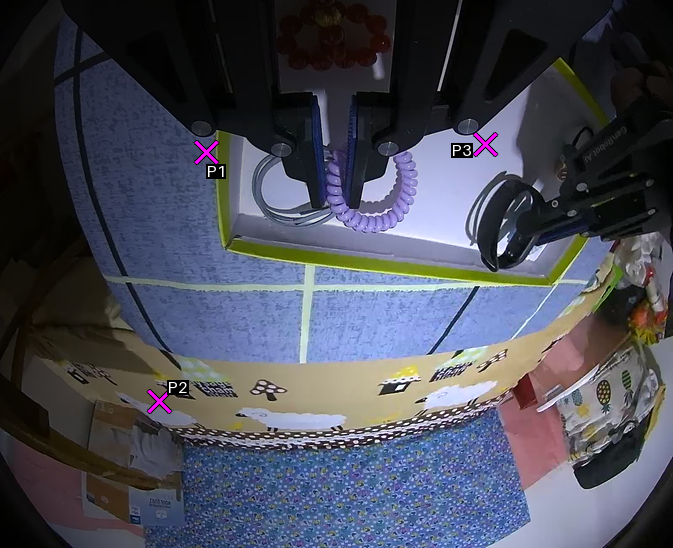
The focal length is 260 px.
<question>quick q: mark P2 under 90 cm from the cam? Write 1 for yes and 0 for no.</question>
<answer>1</answer>
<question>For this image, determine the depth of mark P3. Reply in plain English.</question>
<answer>The camera is 12.7 cm from mark P3.</answer>
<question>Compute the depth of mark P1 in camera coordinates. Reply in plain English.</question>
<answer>The camera is 11.5 cm from mark P1.</answer>
